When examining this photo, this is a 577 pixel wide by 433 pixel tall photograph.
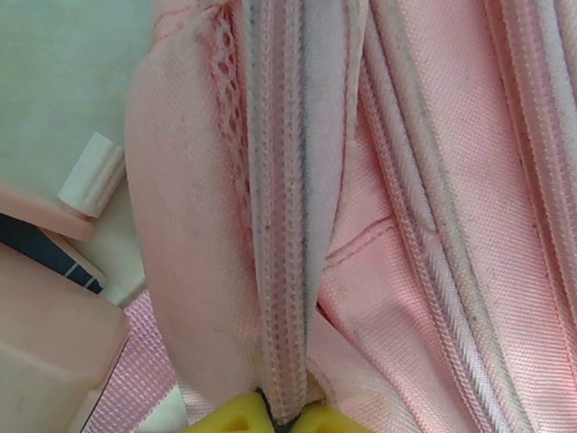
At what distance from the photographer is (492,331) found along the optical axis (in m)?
0.125

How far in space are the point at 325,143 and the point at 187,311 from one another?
4.3 centimetres

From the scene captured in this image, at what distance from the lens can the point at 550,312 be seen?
0.130 metres

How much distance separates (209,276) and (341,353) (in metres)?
0.035

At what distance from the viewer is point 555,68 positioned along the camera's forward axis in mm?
117

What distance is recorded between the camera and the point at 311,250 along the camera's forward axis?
0.087m

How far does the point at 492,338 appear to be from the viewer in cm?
12.5

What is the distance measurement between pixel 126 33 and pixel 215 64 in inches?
2.18

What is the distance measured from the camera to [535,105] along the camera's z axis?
0.393ft

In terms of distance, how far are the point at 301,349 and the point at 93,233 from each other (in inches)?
3.00

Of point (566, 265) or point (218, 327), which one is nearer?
point (218, 327)

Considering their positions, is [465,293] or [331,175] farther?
[465,293]

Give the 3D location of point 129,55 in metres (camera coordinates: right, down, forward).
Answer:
(-0.043, -0.043, 0.135)

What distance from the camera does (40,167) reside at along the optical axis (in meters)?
0.133

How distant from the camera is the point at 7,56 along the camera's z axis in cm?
13.0

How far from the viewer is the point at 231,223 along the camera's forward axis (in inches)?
3.68

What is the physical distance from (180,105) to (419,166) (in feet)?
0.185

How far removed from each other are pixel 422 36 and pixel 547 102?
33 millimetres

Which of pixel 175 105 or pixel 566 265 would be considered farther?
pixel 566 265

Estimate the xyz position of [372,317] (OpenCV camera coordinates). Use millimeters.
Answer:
(20, 24, 119)

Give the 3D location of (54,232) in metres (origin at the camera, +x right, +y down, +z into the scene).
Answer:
(-0.059, 0.004, 0.124)
